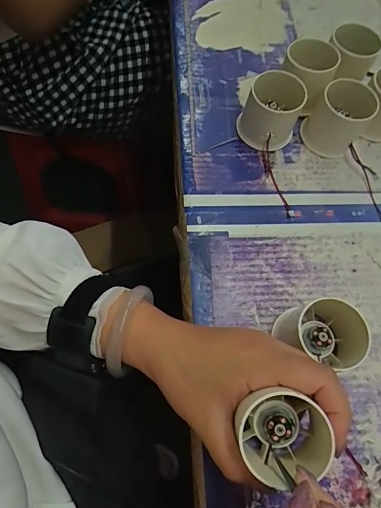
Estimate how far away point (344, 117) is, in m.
0.33
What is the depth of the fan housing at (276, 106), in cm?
35.3
